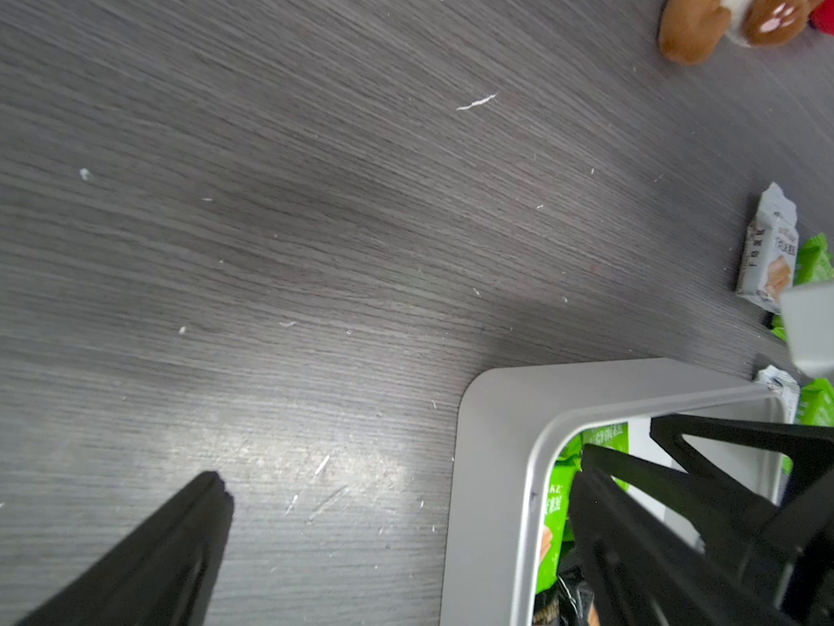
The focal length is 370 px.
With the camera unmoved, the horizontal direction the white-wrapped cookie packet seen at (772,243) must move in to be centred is left.
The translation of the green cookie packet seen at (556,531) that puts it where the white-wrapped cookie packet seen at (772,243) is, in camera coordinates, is 196 mm right, 142 mm up and 85 mm forward.
